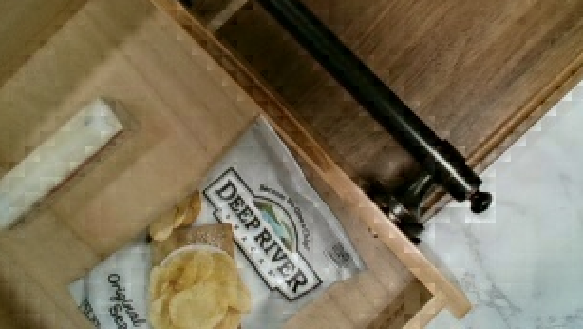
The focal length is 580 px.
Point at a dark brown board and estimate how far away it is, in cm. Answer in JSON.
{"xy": [504, 16], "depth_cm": 45.3}
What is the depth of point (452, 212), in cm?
45.5
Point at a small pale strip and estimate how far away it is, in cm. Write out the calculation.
Position in the image: (54, 162)
Opposite edges: (36, 146), (64, 180)
Apparent size = sqrt((64 - 36)**2 + (180 - 146)**2) = 44 px
Physical size ~ 3.2 cm
Depth = focal length * physical size / apparent size = 580 * 3.2 / 44 = 42.2 cm
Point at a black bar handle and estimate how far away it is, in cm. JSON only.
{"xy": [323, 54], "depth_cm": 39.1}
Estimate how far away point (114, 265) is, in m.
0.42
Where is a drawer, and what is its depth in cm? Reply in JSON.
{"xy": [76, 92], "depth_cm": 46.3}
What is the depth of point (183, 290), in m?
0.40
